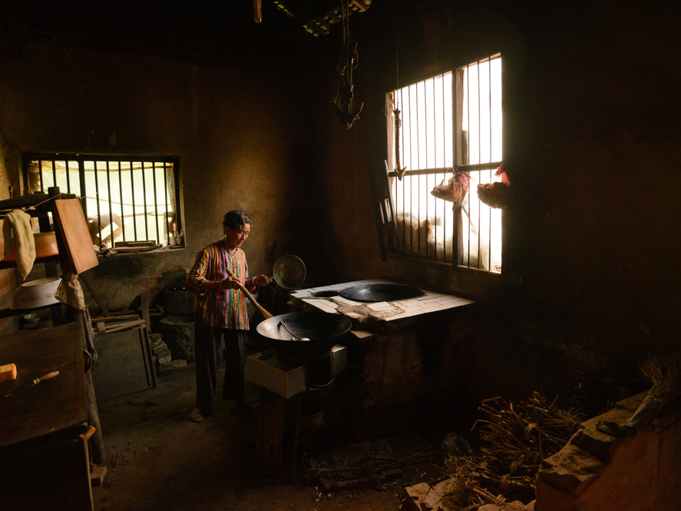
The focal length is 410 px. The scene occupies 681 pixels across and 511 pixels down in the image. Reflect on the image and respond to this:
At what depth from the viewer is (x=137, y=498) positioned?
3.38 m

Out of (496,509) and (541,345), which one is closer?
(496,509)

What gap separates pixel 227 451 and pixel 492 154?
12.8 ft

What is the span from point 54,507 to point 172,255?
4.89 meters

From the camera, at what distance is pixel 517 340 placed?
4.04 m

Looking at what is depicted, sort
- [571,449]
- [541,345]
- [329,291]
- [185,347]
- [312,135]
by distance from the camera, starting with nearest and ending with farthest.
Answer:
[571,449], [541,345], [329,291], [185,347], [312,135]

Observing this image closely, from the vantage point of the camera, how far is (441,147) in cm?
469

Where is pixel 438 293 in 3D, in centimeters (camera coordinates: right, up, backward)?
(113, -44, -478)

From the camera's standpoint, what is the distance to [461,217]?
177 inches

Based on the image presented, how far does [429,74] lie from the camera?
4.69 metres

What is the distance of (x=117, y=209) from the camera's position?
6228mm

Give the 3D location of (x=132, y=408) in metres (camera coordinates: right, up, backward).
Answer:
(-2.44, -1.79, -4.86)

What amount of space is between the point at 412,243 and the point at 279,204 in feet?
9.57

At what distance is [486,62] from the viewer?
4093 mm

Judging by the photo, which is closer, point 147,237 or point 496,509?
point 496,509

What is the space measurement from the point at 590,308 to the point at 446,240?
1.71 m

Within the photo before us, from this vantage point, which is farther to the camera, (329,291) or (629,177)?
(329,291)

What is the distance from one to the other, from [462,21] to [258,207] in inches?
165

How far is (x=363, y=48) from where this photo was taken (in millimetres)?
5716

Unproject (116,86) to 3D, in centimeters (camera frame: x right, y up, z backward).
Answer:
(-319, 240, -589)

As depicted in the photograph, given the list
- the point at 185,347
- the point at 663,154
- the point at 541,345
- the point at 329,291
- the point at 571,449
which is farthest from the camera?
the point at 185,347

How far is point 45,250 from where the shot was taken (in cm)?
363

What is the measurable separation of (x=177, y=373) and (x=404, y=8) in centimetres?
556
